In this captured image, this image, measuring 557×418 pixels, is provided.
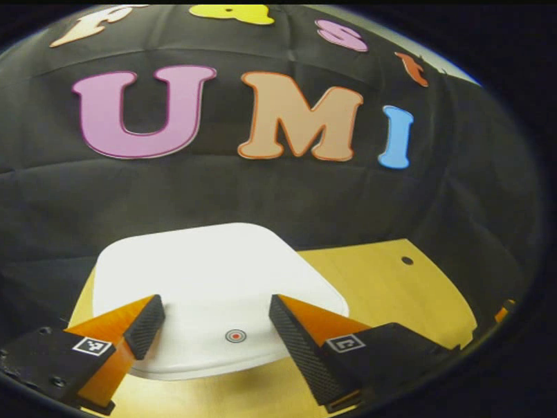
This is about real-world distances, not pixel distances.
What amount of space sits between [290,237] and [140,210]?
1.518 ft

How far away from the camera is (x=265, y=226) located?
0.642 m

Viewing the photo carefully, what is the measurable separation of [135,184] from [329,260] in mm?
605

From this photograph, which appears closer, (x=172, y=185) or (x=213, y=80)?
(x=213, y=80)

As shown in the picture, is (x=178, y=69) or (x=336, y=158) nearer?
(x=178, y=69)

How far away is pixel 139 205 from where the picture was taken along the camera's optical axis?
0.456 m

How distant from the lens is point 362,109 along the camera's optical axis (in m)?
0.557

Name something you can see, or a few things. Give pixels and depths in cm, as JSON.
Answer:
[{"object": "desk", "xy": [380, 286], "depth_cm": 58.3}]

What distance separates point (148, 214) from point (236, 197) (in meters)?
0.235

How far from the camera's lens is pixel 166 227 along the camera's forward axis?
0.518 m

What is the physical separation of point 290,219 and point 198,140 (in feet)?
1.218

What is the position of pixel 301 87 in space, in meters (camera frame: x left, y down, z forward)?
(-0.082, -0.343, 0.473)

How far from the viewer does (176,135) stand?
42.3 centimetres

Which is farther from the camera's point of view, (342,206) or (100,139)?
(342,206)

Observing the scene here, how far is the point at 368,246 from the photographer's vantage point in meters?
0.785

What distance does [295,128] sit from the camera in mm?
523

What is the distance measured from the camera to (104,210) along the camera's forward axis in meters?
0.414

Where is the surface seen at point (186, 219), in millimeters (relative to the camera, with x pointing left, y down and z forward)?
(239, 29, 531)
